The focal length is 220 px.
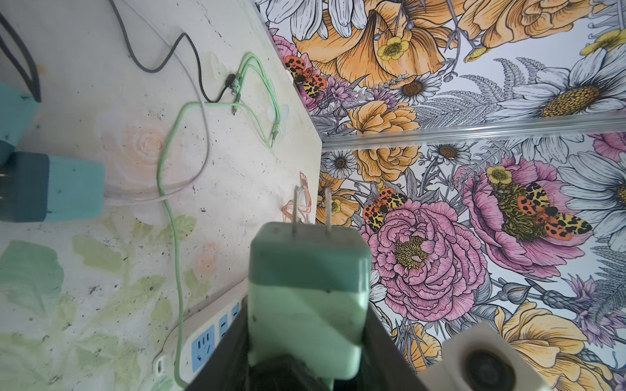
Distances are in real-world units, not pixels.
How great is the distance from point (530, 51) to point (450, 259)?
509mm

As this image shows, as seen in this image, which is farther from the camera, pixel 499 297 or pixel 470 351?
pixel 499 297

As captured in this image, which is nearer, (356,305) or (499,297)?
(356,305)

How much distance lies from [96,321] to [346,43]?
0.590 metres

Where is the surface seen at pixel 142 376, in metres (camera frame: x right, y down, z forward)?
(-0.164, 0.178, 0.222)

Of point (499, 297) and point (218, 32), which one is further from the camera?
point (499, 297)

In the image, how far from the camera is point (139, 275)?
220 millimetres

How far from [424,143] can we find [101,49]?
0.839 m

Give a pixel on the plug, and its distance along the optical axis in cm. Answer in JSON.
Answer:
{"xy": [306, 267], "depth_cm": 7.0}

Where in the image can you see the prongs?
[329,211]

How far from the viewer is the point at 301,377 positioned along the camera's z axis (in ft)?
0.234

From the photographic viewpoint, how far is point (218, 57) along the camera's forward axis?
0.324m

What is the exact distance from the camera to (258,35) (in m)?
0.422

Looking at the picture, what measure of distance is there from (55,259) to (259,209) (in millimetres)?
278

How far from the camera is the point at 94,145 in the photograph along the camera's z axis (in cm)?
18.6

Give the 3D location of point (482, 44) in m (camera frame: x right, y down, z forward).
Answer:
(0.384, -0.290, 0.474)

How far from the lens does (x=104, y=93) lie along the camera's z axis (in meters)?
0.193

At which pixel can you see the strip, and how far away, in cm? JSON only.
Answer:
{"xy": [203, 345], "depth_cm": 25.8}

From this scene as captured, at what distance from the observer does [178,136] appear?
0.261 metres

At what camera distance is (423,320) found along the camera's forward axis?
2.058 feet
